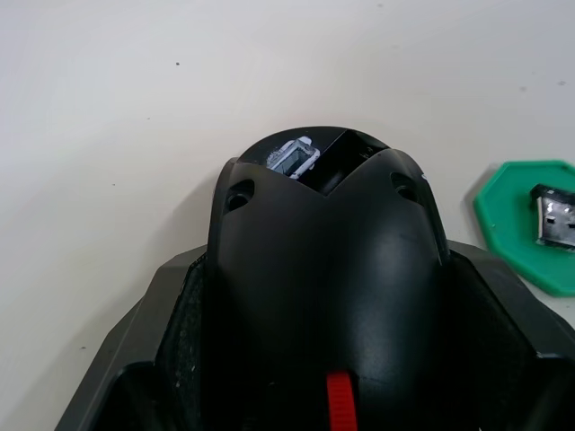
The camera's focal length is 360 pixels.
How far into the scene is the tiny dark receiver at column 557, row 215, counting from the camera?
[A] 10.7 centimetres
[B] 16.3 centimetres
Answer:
A
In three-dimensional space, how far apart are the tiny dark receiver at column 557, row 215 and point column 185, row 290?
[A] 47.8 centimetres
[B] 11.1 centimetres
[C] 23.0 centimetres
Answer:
B
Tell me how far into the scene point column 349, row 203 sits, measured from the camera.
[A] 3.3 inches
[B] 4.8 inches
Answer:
A
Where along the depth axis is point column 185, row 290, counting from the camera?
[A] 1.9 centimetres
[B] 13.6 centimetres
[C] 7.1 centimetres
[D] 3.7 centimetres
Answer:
C
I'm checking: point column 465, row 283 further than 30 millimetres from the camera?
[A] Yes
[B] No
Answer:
A
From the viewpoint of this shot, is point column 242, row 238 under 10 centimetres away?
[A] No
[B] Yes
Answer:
B
